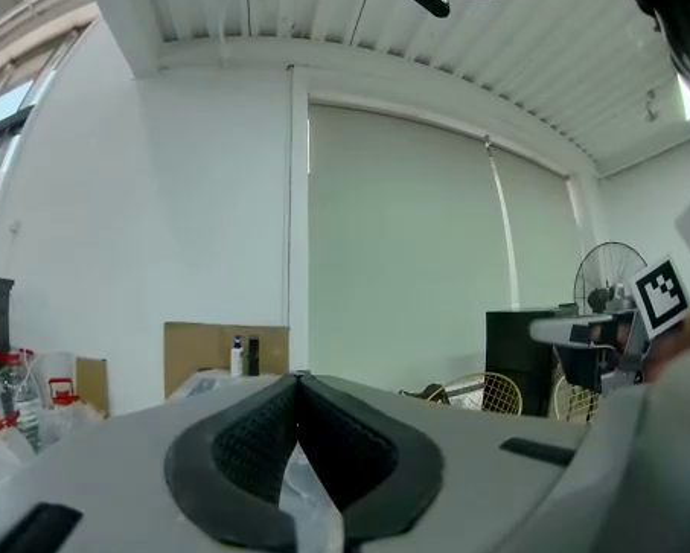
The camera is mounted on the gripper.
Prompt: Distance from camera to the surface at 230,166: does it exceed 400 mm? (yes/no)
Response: yes

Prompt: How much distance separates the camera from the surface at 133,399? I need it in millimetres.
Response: about 814 mm

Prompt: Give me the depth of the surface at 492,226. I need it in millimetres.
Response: about 1824 mm

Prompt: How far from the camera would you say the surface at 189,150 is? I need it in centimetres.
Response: about 98.8 cm

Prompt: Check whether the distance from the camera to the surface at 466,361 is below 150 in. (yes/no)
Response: yes

